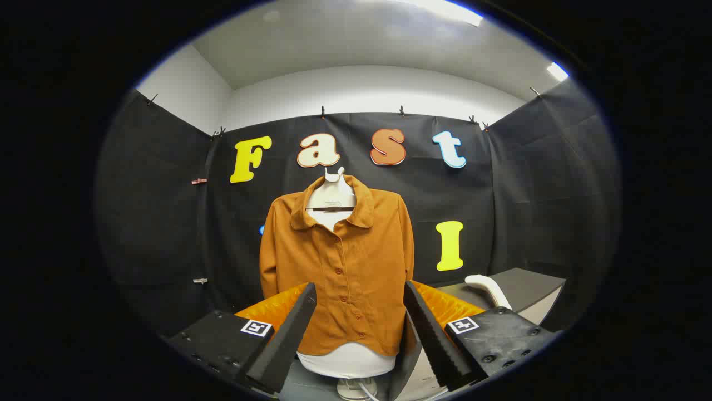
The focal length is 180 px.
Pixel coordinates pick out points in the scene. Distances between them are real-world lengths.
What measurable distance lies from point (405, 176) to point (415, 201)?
0.165m

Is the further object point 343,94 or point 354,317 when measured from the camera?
point 343,94

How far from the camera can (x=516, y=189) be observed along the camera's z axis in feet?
2.777

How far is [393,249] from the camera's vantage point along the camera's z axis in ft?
1.527

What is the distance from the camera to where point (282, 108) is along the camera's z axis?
3.505 ft

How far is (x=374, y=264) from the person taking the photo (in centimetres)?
45.3

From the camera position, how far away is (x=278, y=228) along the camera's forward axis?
1.492 ft

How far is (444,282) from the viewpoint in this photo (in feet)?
2.962

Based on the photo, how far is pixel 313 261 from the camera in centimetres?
44.9

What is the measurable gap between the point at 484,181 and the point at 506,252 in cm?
56.9

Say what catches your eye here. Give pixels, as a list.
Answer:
- grey desk (529, 284)
- white mannequin torso (345, 360)

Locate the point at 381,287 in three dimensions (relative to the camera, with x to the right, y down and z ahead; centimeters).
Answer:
(5.5, 23.9, 43.7)

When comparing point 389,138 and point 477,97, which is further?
point 477,97

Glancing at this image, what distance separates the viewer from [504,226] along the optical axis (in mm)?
914

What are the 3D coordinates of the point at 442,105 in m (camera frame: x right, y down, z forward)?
(0.682, -0.977, 1.174)

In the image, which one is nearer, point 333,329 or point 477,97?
point 333,329

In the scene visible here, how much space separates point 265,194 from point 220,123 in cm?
98.2

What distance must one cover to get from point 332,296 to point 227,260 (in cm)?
85.7
